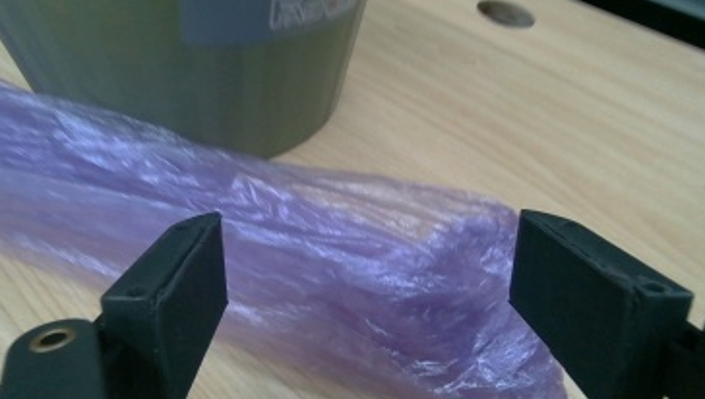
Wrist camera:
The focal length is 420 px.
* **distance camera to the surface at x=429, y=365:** 14 cm
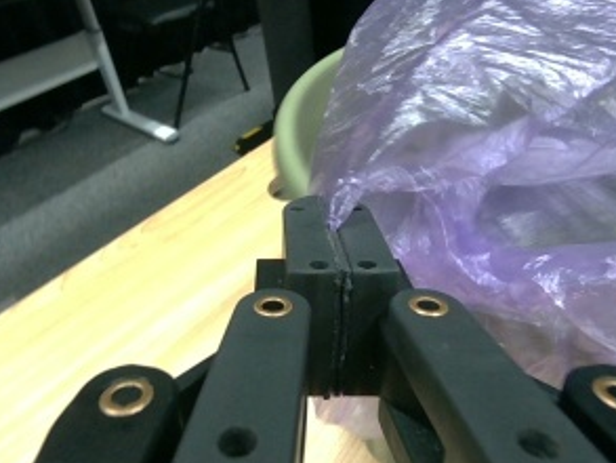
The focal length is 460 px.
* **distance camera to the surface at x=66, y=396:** 31 cm
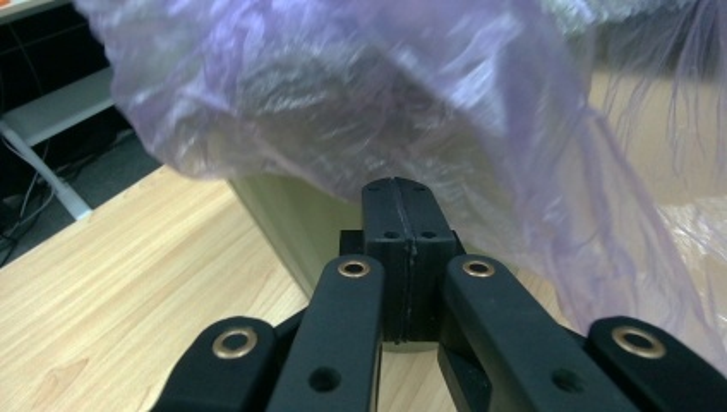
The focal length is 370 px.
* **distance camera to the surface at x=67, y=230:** 39 cm
